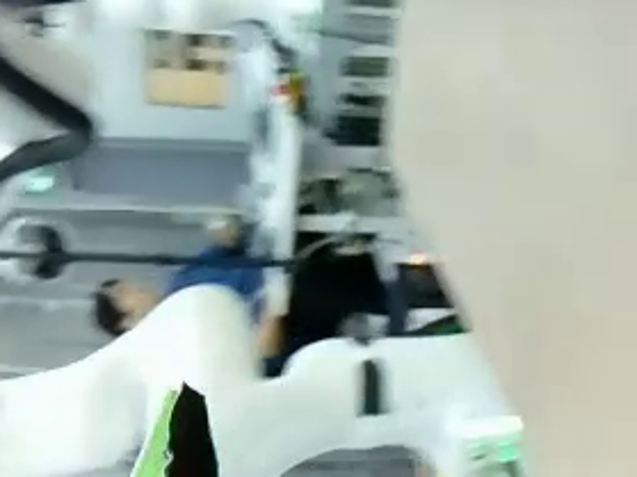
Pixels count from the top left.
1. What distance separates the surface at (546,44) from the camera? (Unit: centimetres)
48.3
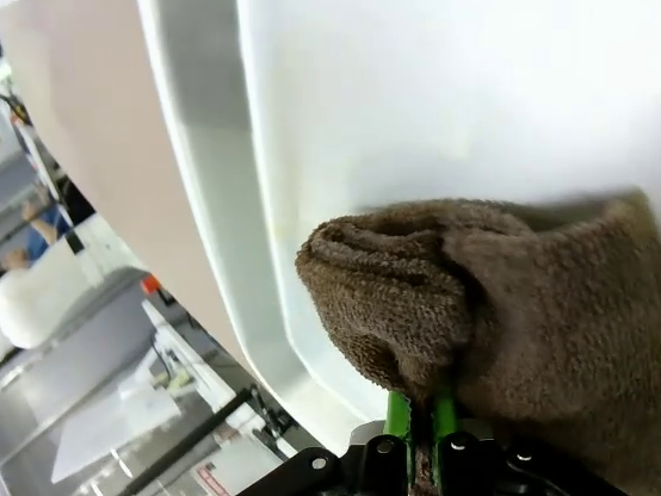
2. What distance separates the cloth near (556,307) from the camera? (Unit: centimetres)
8.2
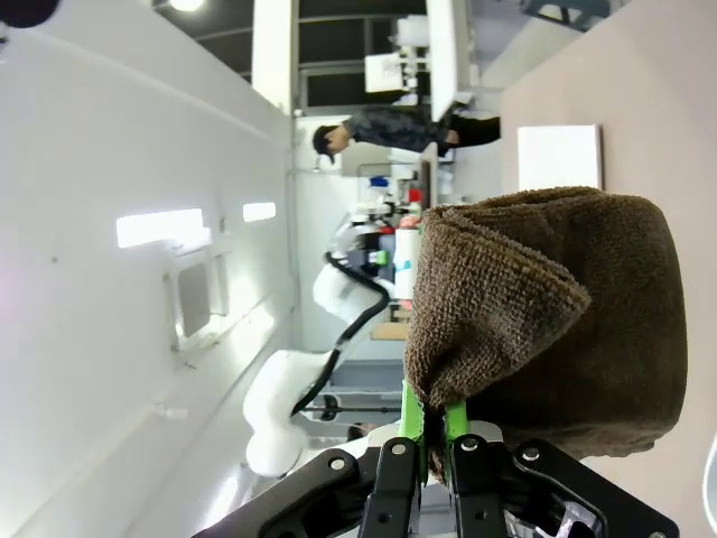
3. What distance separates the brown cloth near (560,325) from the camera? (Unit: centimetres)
10.2
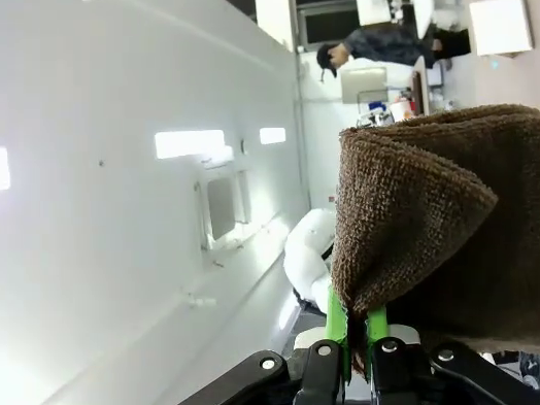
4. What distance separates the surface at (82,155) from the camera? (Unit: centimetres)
183.9
